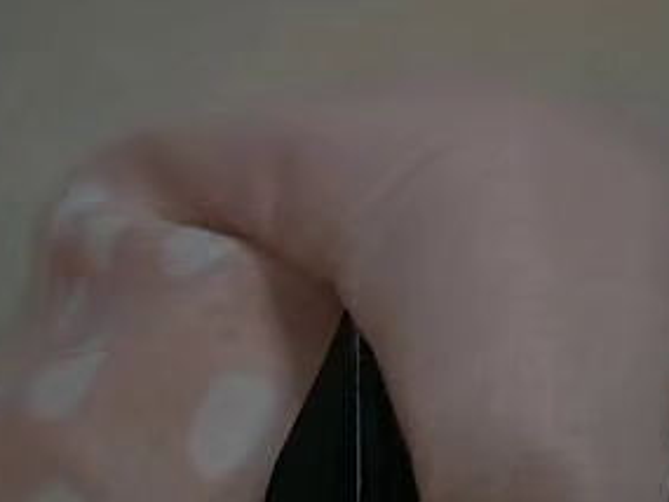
Camera-to-spot at <562, 367> range? Roughly is fine. approximately 7 centimeters
Which one is farther, camera-wise: the spot at <449, 233> or the spot at <106, 493>? the spot at <106, 493>
I'd like the distance from the camera to the spot at <80, 421>. Roughly is fine. approximately 12 centimeters
